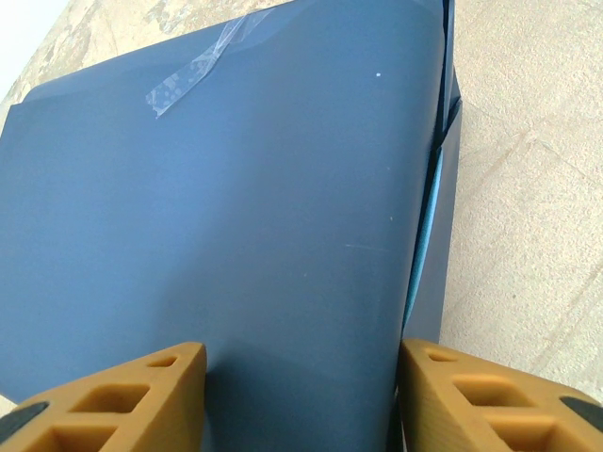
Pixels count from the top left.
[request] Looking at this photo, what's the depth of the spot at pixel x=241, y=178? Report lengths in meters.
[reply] 0.103 meters.
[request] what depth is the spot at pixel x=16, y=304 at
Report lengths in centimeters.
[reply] 13.7 centimeters.
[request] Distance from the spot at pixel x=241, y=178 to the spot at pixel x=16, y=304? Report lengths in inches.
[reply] 4.2 inches.
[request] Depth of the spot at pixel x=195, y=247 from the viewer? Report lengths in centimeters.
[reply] 10.4 centimeters.
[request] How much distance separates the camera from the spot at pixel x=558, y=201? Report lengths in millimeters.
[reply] 131 millimeters.
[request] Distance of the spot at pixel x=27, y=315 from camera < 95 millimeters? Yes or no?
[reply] No.
